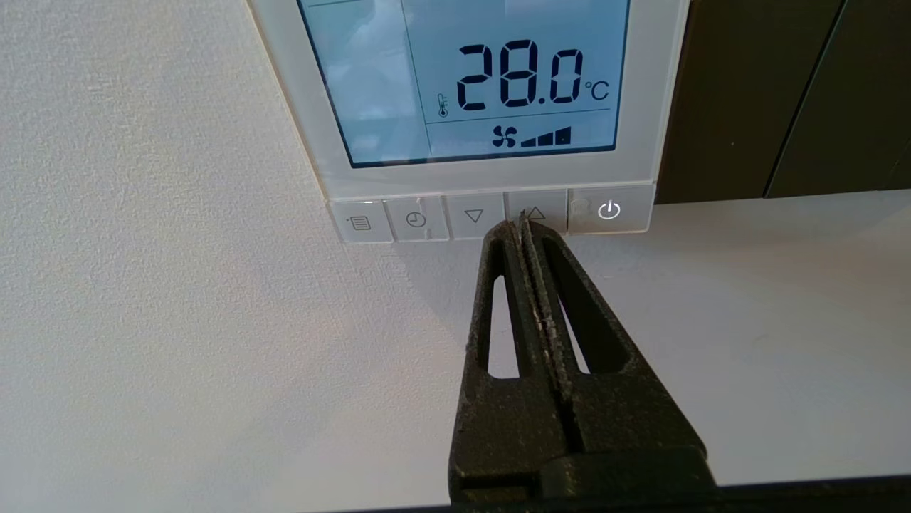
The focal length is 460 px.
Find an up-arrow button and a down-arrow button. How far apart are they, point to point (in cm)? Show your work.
Up-arrow button: at (544, 210), depth ~ 11.7 cm
Down-arrow button: at (472, 215), depth ~ 11.9 cm
Difference across the image ~ 1.8 cm
Depth difference = 11.9 - 11.7 = 0.2 cm
Distance = sqrt(difference across the image**2 + depth difference**2) = sqrt(1.8**2 + 0.2**2) = 1.8 cm
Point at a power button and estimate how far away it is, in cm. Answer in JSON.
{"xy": [608, 210], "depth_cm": 11.4}
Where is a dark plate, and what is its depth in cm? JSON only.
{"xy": [783, 100], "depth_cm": 9.8}
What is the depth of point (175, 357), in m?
0.198
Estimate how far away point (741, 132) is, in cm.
10.4
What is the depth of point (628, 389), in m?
0.075
